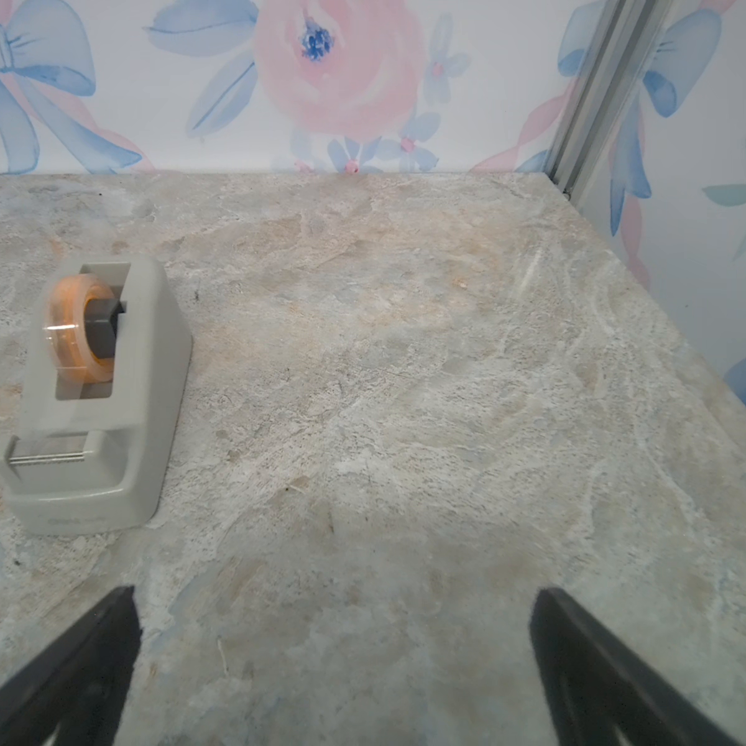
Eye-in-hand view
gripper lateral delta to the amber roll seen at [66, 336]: left: 10.7 cm
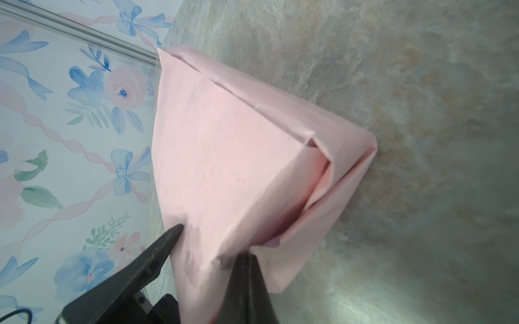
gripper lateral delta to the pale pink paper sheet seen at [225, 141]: left: 1.0 cm
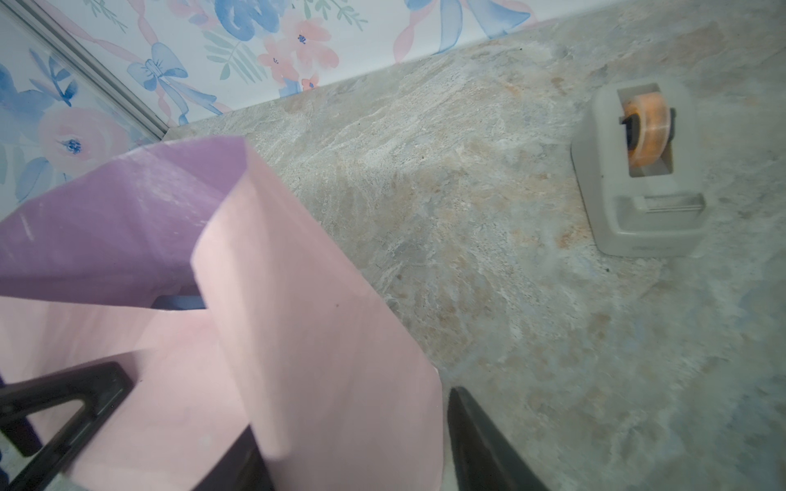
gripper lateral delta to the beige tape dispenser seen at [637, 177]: right: 18.2 cm
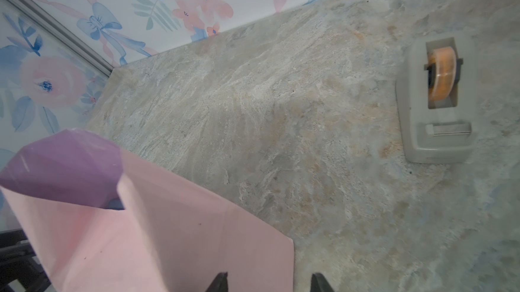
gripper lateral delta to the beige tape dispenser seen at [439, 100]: right: 16.6 cm
